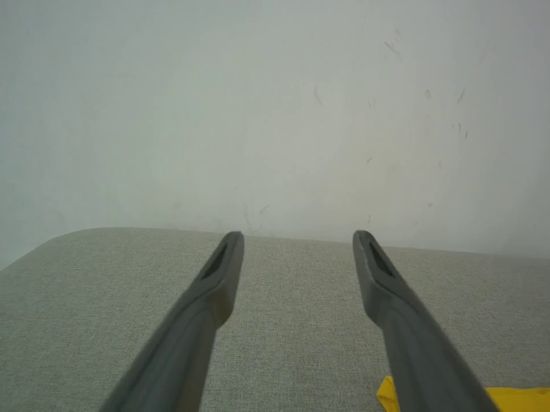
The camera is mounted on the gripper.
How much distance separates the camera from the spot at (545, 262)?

Roughly 37.9 cm from the viewpoint.

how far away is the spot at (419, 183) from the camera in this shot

Its depth is about 54.5 cm.

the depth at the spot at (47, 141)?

Roughly 59.0 cm.

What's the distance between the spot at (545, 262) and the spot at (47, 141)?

Around 90.8 cm.

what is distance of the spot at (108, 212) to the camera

The spot at (108, 212) sits about 65.1 cm away.

